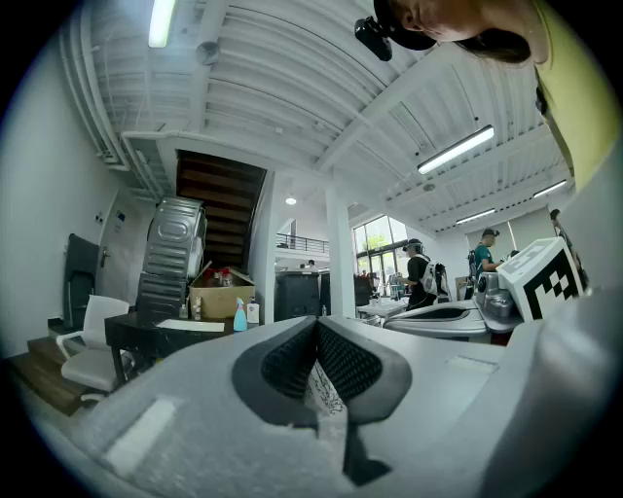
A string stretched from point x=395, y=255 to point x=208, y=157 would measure 6.8 m.
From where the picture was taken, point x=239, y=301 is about 0.8 m away.
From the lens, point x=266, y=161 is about 1.7 m away.
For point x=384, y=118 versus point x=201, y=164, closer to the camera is point x=384, y=118.
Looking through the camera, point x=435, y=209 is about 3.2 m away.
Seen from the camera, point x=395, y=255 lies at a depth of 5.9 m.
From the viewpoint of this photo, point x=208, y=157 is 1.6 m away.
